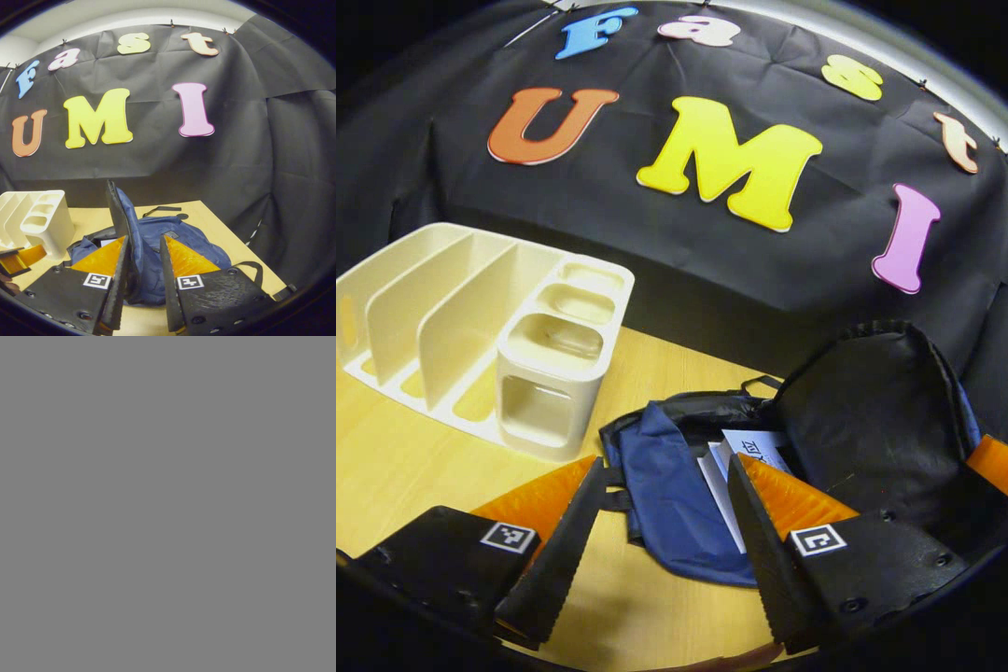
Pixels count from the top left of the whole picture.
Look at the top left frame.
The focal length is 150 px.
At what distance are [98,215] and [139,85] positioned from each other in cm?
74.7

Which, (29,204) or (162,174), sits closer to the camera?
(29,204)

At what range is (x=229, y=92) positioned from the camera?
65.6cm

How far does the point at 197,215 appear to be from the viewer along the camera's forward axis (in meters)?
0.646

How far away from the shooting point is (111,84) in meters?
0.638

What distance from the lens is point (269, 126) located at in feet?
2.122

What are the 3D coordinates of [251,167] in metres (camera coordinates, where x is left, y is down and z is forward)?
(-0.438, -0.012, 0.715)

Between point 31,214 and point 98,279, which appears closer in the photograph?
point 98,279

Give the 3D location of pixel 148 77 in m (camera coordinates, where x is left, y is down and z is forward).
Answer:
(0.076, -0.530, 0.653)

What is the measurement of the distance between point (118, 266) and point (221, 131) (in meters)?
0.733

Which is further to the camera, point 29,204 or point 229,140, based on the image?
point 229,140

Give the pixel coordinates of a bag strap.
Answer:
(258, 274)

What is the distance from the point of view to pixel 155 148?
68.3 centimetres

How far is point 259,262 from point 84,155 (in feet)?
2.808

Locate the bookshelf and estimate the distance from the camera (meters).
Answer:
(36, 219), 0.299 meters

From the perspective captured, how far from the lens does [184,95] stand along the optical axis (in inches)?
25.43

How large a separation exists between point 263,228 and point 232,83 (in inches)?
36.43

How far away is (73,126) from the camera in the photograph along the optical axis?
64.1 centimetres

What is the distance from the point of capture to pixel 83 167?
2.189 ft
